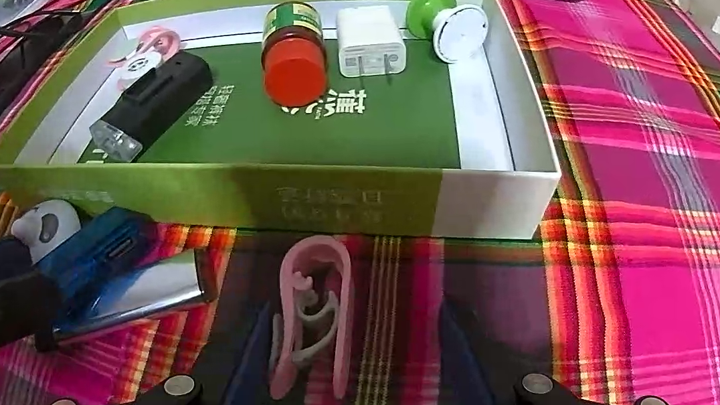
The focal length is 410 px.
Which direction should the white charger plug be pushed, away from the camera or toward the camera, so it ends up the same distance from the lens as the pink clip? toward the camera
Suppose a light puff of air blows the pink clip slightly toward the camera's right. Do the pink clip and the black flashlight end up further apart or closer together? further apart
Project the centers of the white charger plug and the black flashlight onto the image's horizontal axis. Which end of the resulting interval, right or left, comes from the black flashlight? left
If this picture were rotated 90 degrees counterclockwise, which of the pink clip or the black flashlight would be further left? the black flashlight
